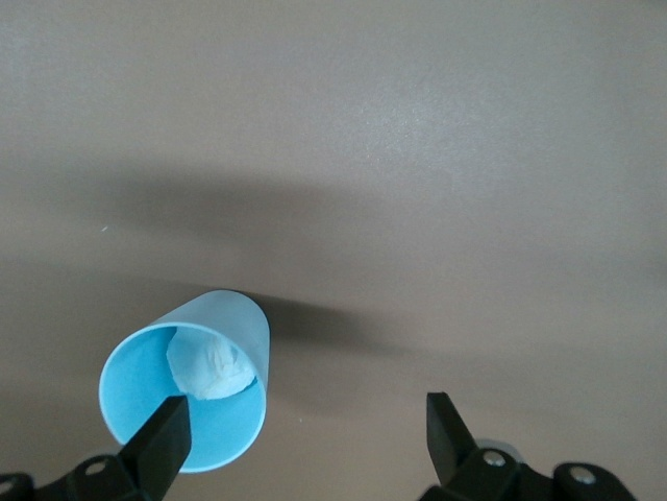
1. How much farther forward along the gripper's pointing direction is the blue cup than the fingertips? (Unit: millimeters) Answer in JSON.
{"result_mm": 51}
2. My fingers vs the blue cup: how far apart, left to right? (Unit: millimeters) Answer in JSON. Count right as positive.
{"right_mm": -96}
